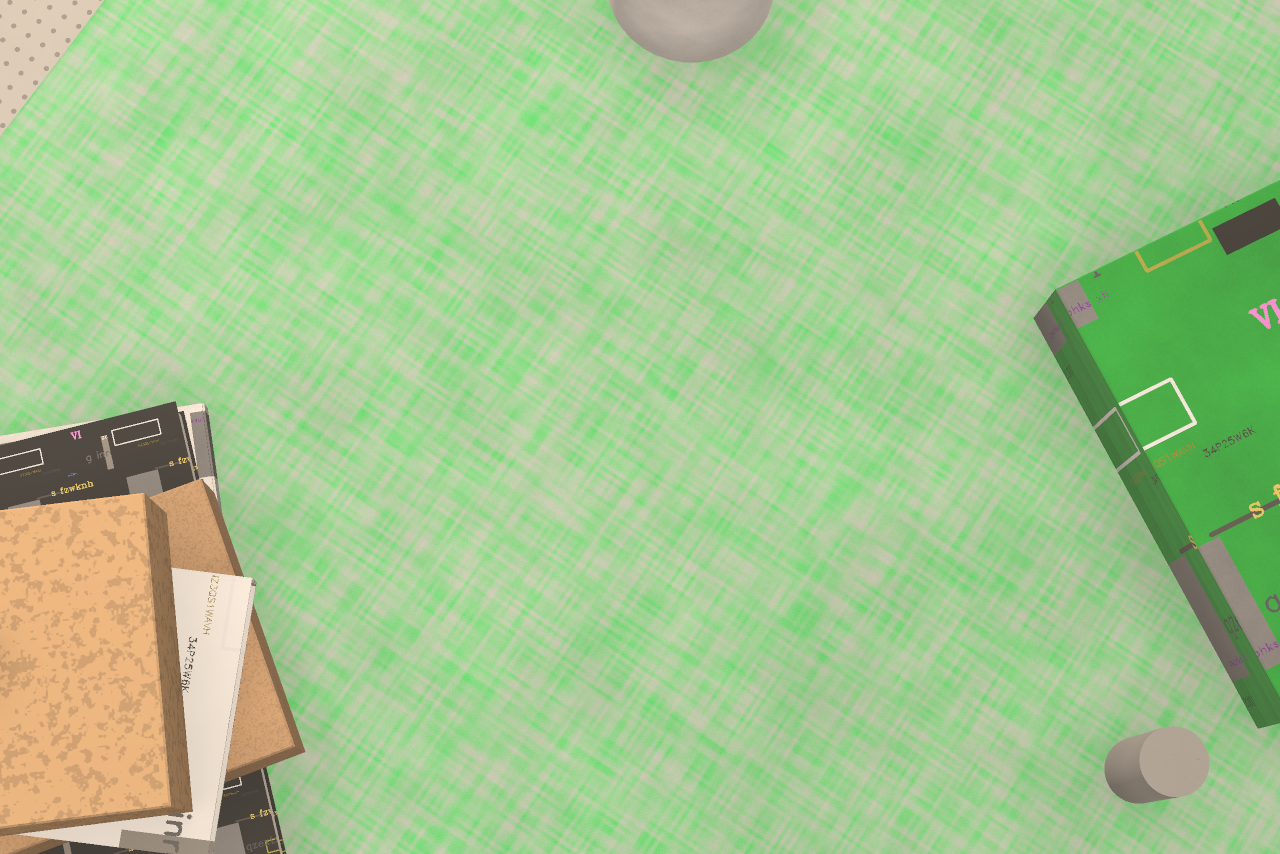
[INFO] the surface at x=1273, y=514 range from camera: 100.2 cm.
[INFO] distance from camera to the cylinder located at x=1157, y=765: 96.5 cm.
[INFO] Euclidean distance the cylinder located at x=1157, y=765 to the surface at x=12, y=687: 47.2 cm.
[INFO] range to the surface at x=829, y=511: 105.3 cm.
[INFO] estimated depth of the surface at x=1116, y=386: 101.2 cm.
